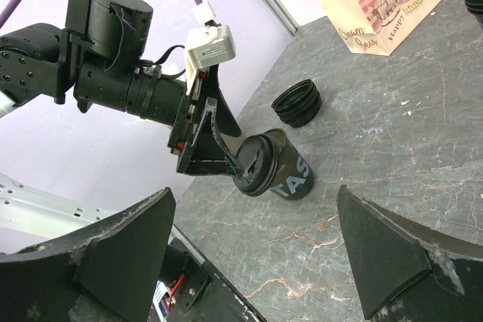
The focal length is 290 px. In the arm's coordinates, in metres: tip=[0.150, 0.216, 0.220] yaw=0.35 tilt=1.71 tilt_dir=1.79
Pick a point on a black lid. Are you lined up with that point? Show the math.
Black lid: at (254, 155)
Going straight down, the gripper lands at: (419, 320)
Error right in the picture ≈ -0.092 m
Error up in the picture ≈ 0.200 m
Picture right, in the arm's axes = (cos(yaw), sin(yaw)) = (cos(0.35), sin(0.35)) = (0.939, 0.343)
Picture up, in the arm's axes = (-sin(yaw), cos(yaw)) = (-0.343, 0.939)
Move = error right × picture right + error up × picture up = -0.092 × (0.939, 0.343) + 0.200 × (-0.343, 0.939) = (-0.155, 0.156) m
New position = tip + move = (0.150, 0.216) + (-0.155, 0.156) = (-0.005, 0.372) m
Length of the move = √((-0.155)² + 0.156²) = 0.220 m
Lined up (within 0.02 m)? 0.220 ≥ 0.02, so no
